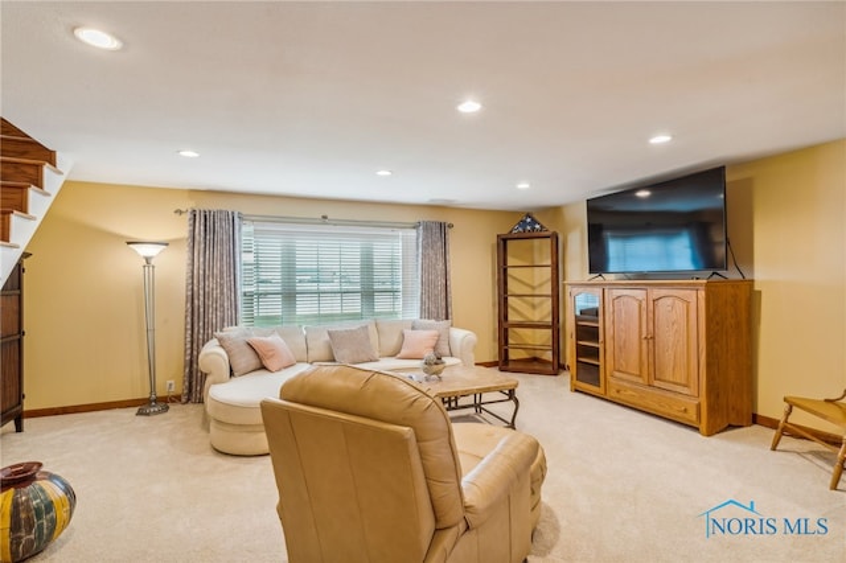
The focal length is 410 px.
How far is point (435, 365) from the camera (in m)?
3.362
